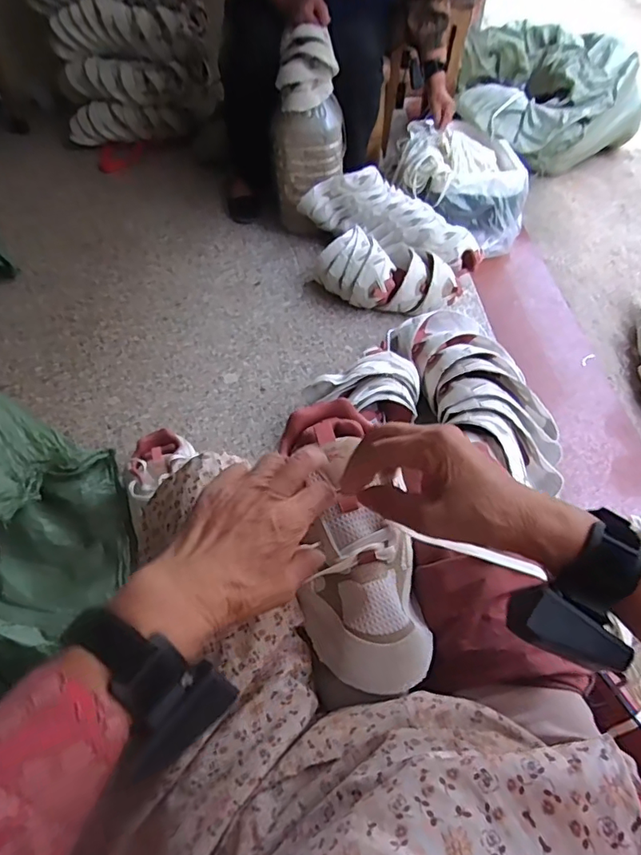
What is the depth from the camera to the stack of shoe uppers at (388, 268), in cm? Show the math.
Edges: (320, 252), (453, 301)
Real span across the line of sight ~ 34.7 cm
Span in the image = sqrt((453 - 320)**2 + (301 - 252)**2) = 142 px
Focal length ~ 510 px
Depth = focal length * real span / span in the image = 510 * 34.7 / 142 = 124.6 cm
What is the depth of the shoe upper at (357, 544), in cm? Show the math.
Edges: (318, 402), (383, 700)
Real span across the line of sight ~ 25.7 cm
Span in the image = sqrt((383 - 318)**2 + (700 - 402)**2) = 305 px
Depth = focal length * real span / span in the image = 510 * 25.7 / 305 = 43.0 cm
